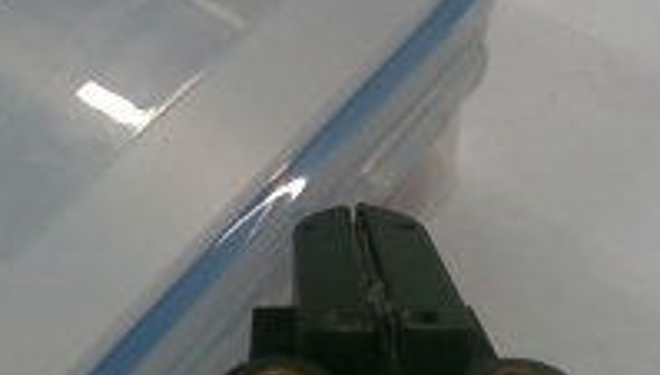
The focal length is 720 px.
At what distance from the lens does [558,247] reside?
0.169 metres

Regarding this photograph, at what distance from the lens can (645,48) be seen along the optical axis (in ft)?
0.637

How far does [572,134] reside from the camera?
0.184 metres

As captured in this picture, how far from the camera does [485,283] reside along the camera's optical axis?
16.6 centimetres

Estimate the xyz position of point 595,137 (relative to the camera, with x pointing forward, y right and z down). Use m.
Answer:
(0.183, 0.065, -0.012)

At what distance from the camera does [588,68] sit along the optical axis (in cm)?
19.3

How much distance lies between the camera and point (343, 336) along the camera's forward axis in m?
0.076

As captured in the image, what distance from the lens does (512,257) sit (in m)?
0.169

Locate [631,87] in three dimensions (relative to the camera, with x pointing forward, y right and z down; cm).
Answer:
(18.9, 7.6, -2.5)

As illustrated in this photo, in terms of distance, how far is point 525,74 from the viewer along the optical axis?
0.639 feet

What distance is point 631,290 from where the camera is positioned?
6.35 inches

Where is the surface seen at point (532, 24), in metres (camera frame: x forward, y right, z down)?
(0.203, 0.055, -0.044)
